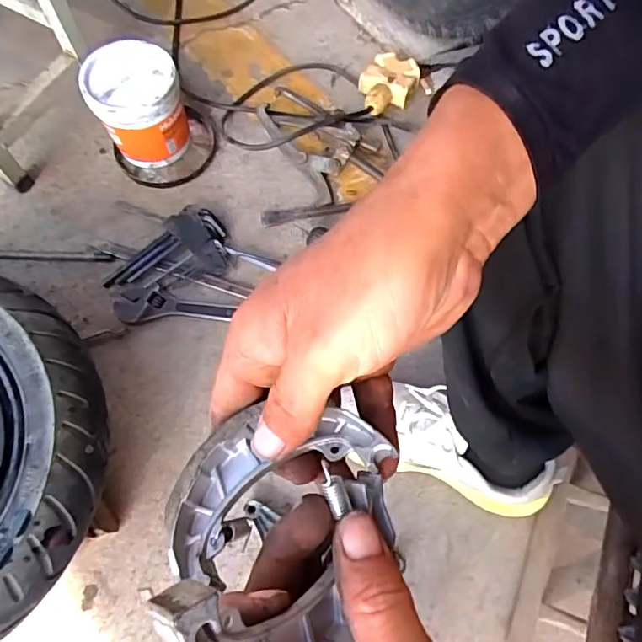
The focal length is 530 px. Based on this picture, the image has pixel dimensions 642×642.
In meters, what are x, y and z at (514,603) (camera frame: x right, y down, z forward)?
(0.215, 0.314, 0.588)

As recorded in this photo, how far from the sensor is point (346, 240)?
187 mm

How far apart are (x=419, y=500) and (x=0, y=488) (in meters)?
0.43

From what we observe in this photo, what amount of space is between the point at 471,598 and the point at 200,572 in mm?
492

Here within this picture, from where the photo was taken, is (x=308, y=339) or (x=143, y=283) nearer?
(x=308, y=339)

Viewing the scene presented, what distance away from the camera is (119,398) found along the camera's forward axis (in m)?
0.66

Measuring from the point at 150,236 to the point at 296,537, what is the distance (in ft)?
2.01

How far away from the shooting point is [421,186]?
18.3cm

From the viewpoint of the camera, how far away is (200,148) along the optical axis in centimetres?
77.1

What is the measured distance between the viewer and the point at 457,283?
0.654 feet

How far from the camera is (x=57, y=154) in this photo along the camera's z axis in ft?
2.50

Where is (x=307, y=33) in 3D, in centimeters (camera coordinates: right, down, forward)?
(-2.3, -47.8, 88.0)

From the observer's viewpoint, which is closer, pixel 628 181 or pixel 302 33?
pixel 628 181

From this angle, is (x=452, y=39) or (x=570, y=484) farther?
(x=452, y=39)

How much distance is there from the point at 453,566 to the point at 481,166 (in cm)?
53.7

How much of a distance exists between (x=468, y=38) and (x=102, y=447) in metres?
0.77

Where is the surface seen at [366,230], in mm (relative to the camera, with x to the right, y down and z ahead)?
(16, -31, 184)

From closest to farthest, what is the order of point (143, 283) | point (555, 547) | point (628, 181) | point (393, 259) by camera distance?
1. point (393, 259)
2. point (628, 181)
3. point (555, 547)
4. point (143, 283)

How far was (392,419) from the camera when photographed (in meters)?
0.23

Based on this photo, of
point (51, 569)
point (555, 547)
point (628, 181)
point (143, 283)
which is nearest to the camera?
point (628, 181)

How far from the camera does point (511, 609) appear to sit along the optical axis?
585 mm

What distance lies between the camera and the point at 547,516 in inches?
24.06

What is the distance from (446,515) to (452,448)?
0.12 metres
